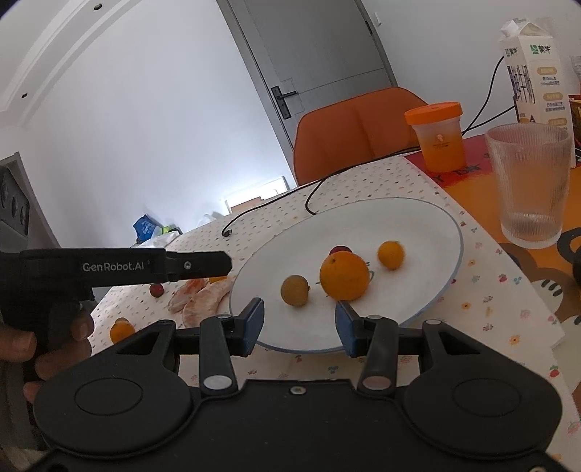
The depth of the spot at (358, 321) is 0.1 m.
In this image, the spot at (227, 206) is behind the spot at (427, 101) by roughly 0.7 m.
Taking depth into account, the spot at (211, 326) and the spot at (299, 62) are 1.8 m apart.
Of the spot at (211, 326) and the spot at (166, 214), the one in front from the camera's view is the spot at (211, 326).
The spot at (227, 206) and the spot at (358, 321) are 1.9 m apart.
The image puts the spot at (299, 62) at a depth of 1.5 m.
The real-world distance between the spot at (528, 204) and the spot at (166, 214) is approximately 2.2 m.
